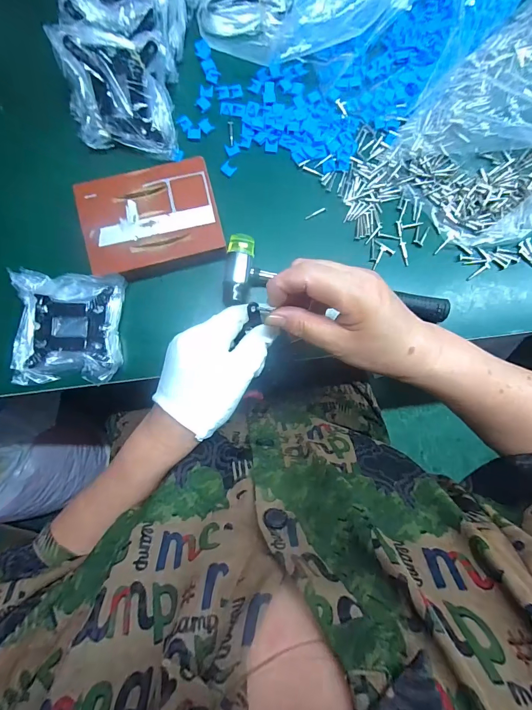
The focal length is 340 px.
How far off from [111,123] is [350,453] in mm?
414

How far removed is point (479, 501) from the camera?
278 mm

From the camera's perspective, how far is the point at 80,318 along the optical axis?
14.20 inches

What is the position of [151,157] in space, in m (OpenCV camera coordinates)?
(-0.128, -0.221, 0.385)

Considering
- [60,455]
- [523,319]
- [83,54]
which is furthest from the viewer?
[60,455]

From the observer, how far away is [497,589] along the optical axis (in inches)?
7.26

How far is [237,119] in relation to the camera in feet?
1.29

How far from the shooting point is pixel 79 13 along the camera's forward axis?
1.102 feet

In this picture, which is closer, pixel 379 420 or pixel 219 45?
pixel 219 45

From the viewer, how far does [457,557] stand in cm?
20.4

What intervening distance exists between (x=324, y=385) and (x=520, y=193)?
342mm

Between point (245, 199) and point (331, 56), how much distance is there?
201 mm

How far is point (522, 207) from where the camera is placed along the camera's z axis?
15.27 inches

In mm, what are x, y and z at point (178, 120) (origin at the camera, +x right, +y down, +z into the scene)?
(-99, -265, 390)

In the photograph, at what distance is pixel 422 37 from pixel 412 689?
578 millimetres

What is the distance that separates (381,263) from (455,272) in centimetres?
8.6

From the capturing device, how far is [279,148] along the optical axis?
1.291 feet

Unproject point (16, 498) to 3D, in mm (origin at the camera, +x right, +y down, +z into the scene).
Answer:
(-586, 338, 809)

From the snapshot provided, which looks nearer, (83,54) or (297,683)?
(297,683)

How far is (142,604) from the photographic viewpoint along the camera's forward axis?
0.20 m

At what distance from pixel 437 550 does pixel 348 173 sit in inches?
14.65

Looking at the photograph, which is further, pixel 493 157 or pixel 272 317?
pixel 493 157

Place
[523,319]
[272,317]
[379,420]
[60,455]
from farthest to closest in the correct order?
1. [60,455]
2. [379,420]
3. [523,319]
4. [272,317]
